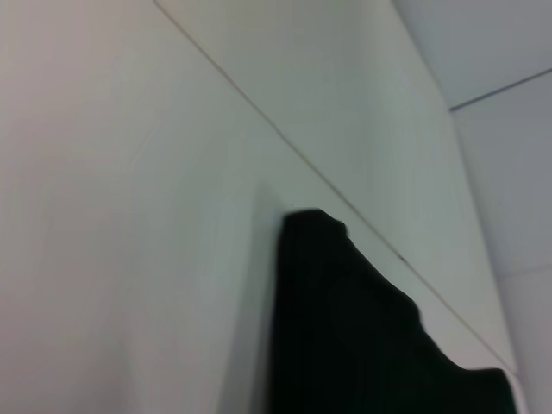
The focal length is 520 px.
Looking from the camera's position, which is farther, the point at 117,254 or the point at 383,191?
the point at 383,191

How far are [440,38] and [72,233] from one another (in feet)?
3.034

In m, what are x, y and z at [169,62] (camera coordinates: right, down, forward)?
(-0.053, -0.078, 0.278)

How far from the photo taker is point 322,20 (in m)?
0.541

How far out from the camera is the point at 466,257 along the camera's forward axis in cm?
75.9

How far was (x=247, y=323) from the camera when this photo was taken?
0.262m

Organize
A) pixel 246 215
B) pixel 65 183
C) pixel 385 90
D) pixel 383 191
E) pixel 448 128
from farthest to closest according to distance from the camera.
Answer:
pixel 448 128 > pixel 385 90 > pixel 383 191 > pixel 246 215 > pixel 65 183

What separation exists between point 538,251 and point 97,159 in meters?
0.846

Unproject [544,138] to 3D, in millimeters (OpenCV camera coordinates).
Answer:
(488, -127, 944)

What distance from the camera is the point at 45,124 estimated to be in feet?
0.639

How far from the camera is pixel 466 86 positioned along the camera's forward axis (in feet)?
3.382

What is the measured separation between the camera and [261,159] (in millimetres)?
332

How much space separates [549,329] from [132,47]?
2.620 ft

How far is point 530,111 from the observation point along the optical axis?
3.203ft

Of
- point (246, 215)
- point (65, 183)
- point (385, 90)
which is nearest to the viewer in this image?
point (65, 183)

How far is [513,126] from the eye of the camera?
985 mm

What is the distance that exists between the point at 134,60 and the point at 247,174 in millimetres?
91

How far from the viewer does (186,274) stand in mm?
235

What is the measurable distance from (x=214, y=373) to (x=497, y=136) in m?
0.913

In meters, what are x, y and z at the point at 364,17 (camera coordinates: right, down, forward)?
(0.126, -0.258, 0.709)

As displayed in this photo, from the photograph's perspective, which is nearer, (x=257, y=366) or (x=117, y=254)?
(x=117, y=254)

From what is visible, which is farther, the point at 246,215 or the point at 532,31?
the point at 532,31

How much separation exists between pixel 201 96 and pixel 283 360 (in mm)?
150
